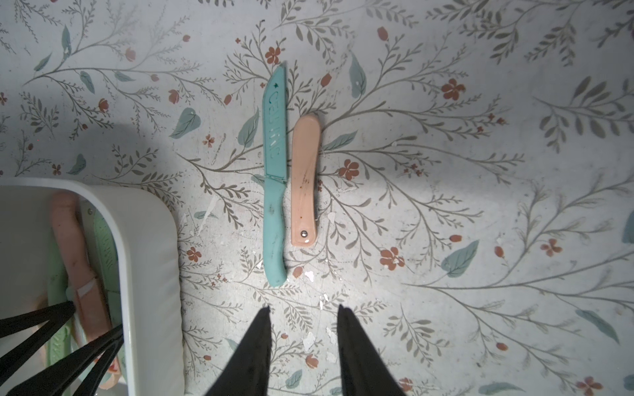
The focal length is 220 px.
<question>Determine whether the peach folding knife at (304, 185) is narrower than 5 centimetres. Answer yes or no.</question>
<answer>Yes</answer>
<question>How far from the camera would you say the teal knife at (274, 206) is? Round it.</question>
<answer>~19 centimetres</answer>
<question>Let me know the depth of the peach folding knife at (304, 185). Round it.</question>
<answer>~18 centimetres</answer>
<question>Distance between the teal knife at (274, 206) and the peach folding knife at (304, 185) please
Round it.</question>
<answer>~3 centimetres</answer>
